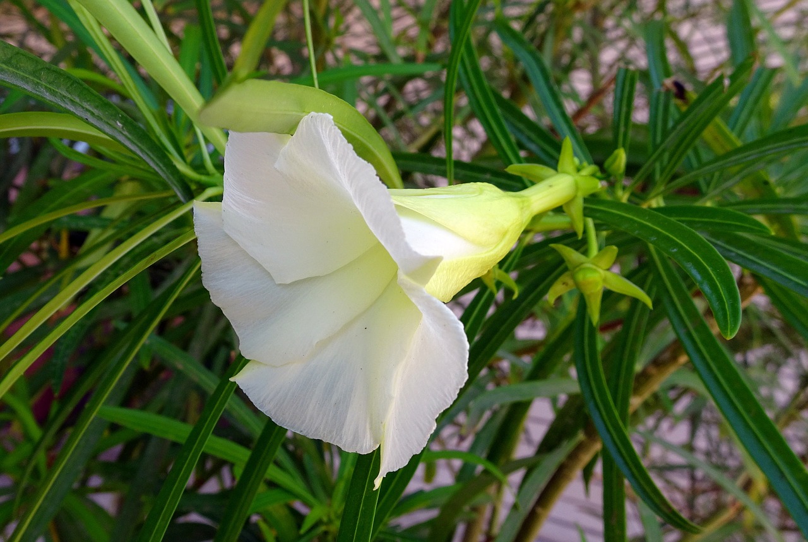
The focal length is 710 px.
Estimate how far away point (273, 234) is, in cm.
9.1
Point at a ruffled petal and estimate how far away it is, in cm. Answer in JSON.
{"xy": [370, 378], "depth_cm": 8.8}
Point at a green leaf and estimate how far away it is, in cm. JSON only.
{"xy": [614, 423], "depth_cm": 13.3}
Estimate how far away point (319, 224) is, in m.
0.091
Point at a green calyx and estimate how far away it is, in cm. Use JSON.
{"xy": [593, 279], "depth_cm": 10.9}
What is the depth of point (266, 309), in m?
0.096
